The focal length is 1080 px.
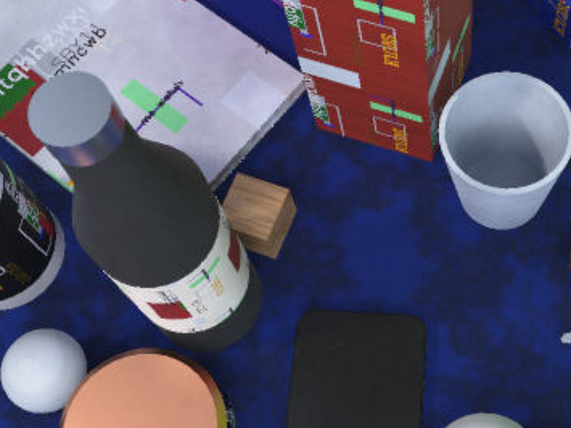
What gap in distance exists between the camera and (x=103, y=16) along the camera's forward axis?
0.662 metres

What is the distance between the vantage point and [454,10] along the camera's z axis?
0.530m

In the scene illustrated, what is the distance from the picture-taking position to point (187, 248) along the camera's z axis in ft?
1.513

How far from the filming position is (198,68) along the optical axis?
0.639 meters

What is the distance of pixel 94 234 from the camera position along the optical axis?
0.449 metres

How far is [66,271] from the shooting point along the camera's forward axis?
617mm

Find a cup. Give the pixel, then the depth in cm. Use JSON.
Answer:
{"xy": [505, 145], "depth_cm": 59.2}

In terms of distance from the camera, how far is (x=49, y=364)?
0.556 metres

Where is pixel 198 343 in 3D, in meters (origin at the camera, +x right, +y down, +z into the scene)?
(-0.045, 0.067, 0.572)

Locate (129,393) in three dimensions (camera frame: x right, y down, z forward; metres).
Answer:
(-0.077, 0.089, 0.550)

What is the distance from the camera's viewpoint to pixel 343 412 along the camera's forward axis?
0.557m
